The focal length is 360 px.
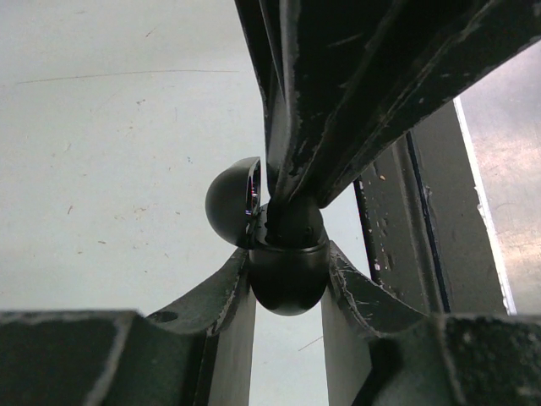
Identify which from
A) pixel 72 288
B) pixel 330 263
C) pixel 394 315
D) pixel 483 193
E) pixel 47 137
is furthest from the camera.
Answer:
pixel 483 193

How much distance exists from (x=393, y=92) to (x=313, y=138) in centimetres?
1.8

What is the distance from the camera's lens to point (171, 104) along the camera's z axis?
1.101 feet

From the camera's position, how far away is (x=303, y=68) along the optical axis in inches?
2.22

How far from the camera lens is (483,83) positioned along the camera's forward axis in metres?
0.376

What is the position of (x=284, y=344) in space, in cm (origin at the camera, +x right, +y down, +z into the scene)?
(1.2, 11.5, 29.5)

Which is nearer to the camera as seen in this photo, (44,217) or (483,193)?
(44,217)

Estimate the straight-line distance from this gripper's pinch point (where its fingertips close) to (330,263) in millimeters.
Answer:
38

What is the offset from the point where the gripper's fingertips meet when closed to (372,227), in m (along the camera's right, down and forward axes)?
(0.084, 0.003, 0.177)

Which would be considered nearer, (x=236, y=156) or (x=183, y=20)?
(x=236, y=156)

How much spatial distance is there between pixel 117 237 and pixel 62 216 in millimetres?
47

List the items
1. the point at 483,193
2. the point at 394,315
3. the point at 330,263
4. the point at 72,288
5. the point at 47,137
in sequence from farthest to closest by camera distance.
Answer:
1. the point at 483,193
2. the point at 47,137
3. the point at 72,288
4. the point at 330,263
5. the point at 394,315

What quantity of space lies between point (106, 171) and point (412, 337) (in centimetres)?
31.7

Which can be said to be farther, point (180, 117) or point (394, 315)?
point (180, 117)

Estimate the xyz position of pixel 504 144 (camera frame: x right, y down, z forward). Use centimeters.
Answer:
(24.4, -6.1, 36.1)

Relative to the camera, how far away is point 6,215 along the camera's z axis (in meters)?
0.298

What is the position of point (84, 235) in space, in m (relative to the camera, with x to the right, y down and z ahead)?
(-0.148, 0.026, 0.300)

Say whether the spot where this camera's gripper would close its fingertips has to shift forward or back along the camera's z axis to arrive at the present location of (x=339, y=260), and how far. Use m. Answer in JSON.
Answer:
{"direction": "back", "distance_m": 0.034}

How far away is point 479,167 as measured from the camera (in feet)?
1.152

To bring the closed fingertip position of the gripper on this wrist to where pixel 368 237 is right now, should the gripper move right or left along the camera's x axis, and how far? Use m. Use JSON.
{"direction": "right", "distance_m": 0.080}

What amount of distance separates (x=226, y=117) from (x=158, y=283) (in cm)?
15.7

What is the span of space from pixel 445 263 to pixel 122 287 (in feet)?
0.913

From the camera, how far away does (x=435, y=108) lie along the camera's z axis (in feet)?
0.225

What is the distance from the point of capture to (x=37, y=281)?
288 mm

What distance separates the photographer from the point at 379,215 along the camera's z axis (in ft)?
1.078

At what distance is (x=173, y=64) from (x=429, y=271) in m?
0.304

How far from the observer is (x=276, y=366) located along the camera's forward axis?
0.953ft
